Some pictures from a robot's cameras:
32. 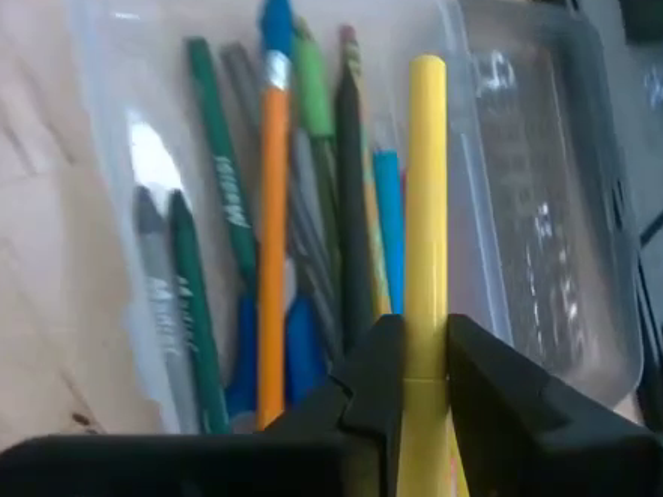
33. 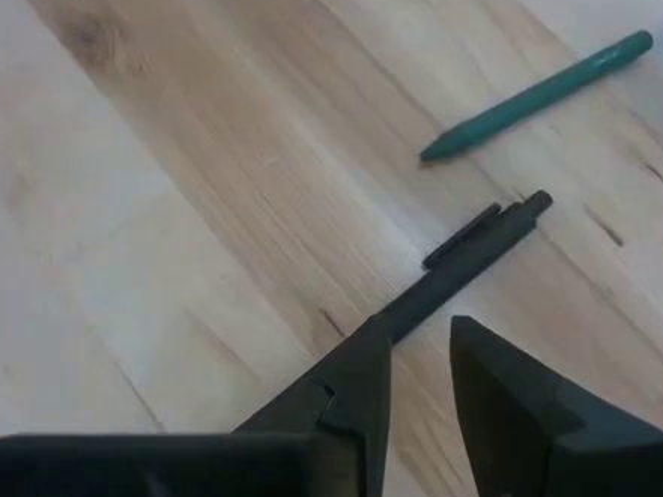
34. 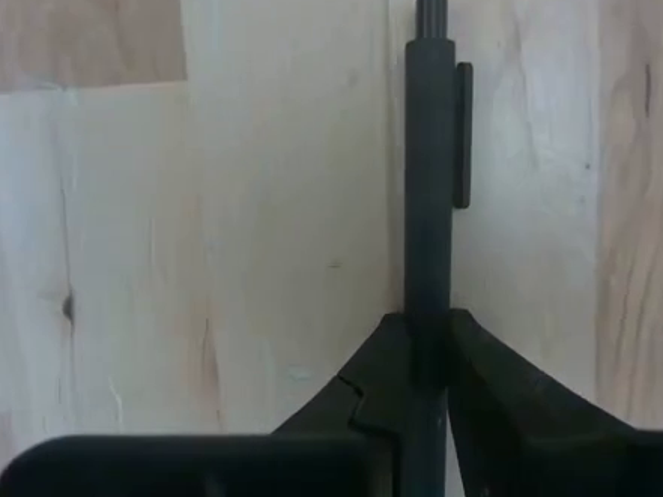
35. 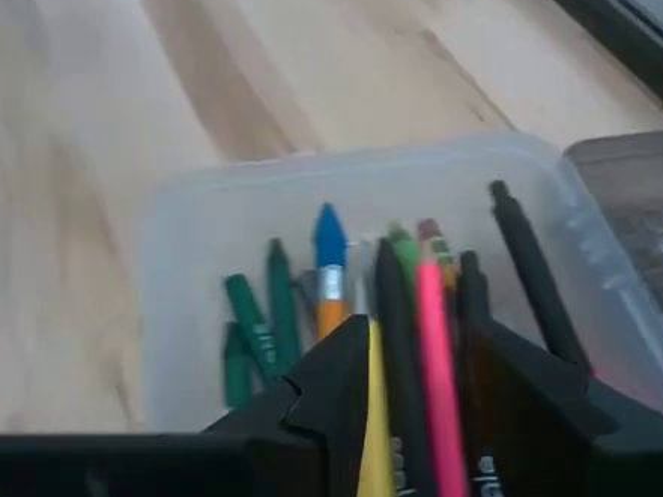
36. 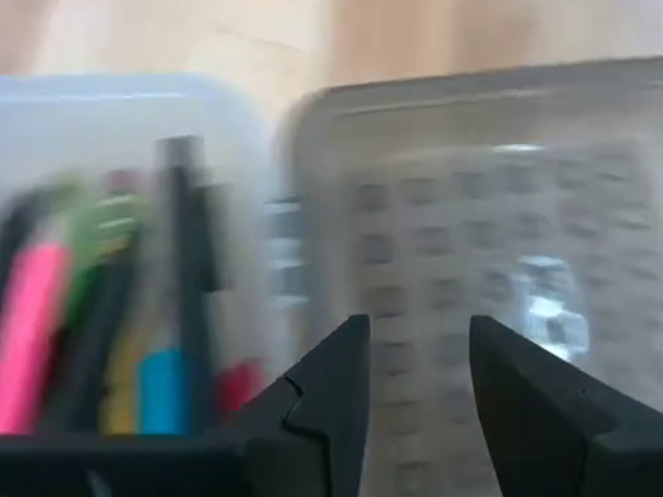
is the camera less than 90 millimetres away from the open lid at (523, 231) Nope
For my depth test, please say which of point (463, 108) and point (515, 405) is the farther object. Point (463, 108)
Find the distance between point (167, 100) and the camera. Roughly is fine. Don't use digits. One hundred sixty millimetres
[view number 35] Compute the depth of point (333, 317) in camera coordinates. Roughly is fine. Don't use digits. One hundred thirty-eight millimetres
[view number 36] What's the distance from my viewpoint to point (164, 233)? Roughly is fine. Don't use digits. One hundred forty-seven millimetres
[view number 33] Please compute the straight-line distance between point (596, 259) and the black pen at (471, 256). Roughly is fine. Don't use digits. Forty millimetres
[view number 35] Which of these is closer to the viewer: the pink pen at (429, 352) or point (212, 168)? The pink pen at (429, 352)
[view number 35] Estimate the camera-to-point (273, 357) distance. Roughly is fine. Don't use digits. One hundred forty-two millimetres
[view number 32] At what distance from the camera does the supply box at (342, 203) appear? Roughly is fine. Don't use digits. One hundred seventy-six millimetres
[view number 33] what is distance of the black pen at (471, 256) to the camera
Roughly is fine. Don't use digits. One hundred forty millimetres
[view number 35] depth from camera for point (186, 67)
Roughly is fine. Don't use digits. Two hundred twenty-four millimetres
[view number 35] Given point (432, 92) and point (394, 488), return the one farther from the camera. Point (432, 92)
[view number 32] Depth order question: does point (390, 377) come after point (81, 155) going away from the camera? Nope
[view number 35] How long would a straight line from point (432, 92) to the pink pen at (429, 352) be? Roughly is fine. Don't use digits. One hundred forty-eight millimetres
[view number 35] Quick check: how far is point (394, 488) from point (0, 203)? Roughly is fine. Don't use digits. One hundred sixty-one millimetres
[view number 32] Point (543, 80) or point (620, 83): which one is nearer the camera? Point (543, 80)
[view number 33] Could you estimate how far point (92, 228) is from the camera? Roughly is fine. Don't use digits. One hundred fifty-three millimetres
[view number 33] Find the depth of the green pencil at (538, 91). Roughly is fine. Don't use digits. One hundred fifty-five millimetres
